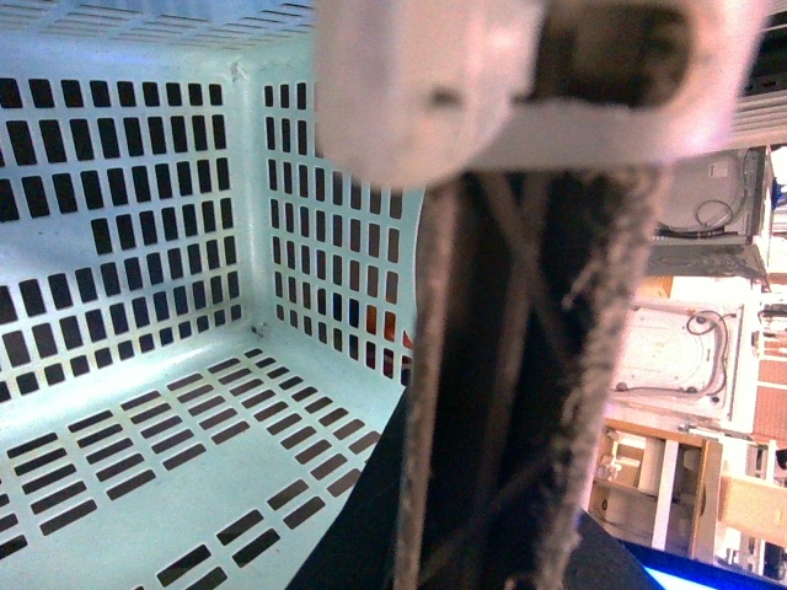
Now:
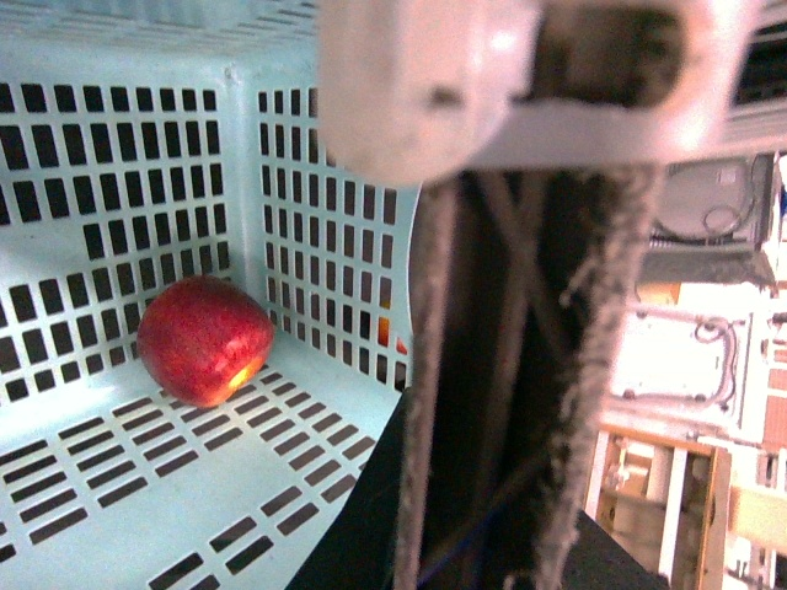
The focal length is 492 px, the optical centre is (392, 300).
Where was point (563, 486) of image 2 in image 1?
on the gripper
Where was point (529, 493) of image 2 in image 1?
on the gripper
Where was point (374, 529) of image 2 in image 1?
on the gripper
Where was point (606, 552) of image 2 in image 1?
on the gripper
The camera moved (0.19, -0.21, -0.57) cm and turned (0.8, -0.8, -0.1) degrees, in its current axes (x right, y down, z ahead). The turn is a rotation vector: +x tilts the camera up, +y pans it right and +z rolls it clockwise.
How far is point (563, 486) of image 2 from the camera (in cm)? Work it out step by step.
In image 1: it moves with the camera, so can't triangulate
Depth ~ 5.5 cm
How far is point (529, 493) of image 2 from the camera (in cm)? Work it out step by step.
In image 1: it moves with the camera, so can't triangulate
Depth ~ 5.6 cm
